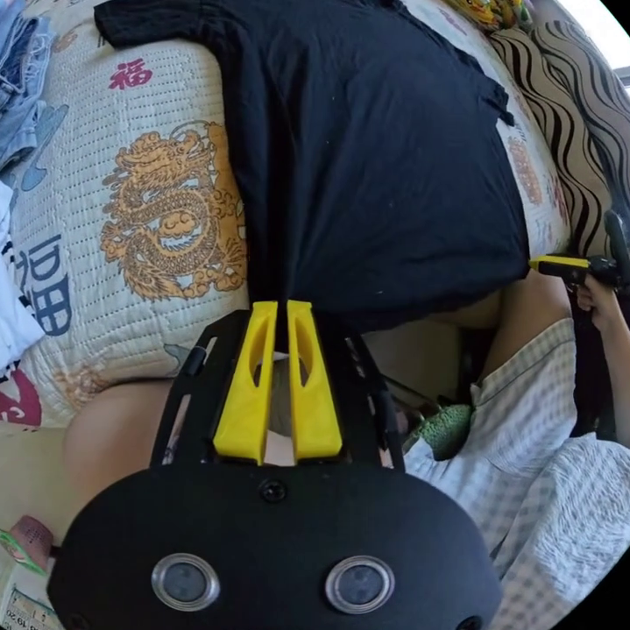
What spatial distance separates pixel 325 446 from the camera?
0.07 m

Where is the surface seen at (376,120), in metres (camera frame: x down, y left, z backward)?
(-0.236, -0.084, -0.243)

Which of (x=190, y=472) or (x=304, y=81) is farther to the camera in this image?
(x=304, y=81)

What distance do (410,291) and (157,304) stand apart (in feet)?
0.89

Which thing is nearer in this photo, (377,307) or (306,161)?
(306,161)

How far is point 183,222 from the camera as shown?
0.18 meters

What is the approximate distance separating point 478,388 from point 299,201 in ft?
1.45

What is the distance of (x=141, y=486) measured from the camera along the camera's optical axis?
0.04m

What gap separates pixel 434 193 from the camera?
285 mm

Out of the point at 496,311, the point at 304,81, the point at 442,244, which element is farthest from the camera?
the point at 496,311

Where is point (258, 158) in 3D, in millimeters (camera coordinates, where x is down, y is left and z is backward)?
(-146, 49, -197)

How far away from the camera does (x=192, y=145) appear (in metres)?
0.18

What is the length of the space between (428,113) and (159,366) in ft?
1.58

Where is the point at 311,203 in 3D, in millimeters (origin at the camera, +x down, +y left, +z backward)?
(-106, 1, -222)

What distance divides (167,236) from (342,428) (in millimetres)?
197

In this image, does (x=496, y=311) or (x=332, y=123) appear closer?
(x=332, y=123)

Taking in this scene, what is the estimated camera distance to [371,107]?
23.9cm

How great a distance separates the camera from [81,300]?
149 millimetres

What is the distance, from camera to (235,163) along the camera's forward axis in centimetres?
19.4

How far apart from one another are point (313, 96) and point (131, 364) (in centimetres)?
33.5

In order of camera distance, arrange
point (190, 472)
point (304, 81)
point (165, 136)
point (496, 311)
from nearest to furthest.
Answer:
point (190, 472) → point (165, 136) → point (304, 81) → point (496, 311)

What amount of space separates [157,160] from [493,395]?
55.5 centimetres

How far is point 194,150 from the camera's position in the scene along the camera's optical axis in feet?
0.60
